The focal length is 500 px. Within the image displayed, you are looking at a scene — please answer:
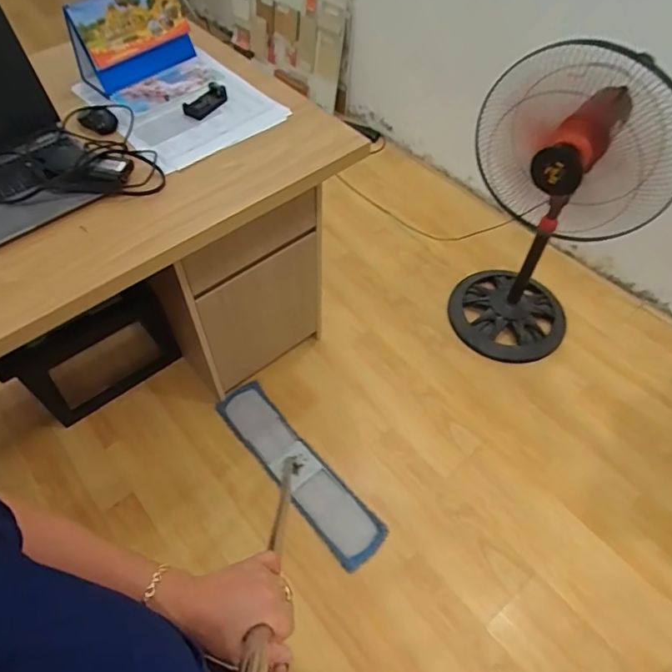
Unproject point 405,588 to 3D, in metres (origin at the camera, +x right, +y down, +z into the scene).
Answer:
(0.173, 0.629, 1.222)

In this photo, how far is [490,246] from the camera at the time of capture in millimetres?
1712

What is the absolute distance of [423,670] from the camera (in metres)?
1.123

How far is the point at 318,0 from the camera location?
2.221 metres

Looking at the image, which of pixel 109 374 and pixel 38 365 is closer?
pixel 38 365

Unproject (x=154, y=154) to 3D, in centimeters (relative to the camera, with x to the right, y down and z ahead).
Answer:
(-34.9, -34.7, 96.1)

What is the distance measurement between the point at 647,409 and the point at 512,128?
0.908 metres

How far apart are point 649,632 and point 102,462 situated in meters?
1.460

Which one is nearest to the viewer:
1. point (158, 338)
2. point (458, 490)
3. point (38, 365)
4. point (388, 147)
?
point (38, 365)

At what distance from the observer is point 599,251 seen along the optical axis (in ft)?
5.657

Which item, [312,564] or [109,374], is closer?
[312,564]

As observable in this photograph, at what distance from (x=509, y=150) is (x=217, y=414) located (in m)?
1.045

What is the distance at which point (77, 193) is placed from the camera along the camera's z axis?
0.908m

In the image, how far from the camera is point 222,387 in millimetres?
1506

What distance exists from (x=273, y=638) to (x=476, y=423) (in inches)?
44.47

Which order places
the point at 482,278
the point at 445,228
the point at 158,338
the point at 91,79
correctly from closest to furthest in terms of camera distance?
the point at 91,79
the point at 158,338
the point at 482,278
the point at 445,228

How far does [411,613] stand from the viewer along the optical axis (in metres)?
1.190

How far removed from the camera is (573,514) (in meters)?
1.313

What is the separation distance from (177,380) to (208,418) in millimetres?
163

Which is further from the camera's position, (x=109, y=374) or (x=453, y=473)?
(x=109, y=374)

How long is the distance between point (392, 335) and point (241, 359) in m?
0.505

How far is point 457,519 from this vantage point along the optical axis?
1312 mm

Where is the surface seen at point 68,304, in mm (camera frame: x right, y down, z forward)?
(-424, -49, 780)
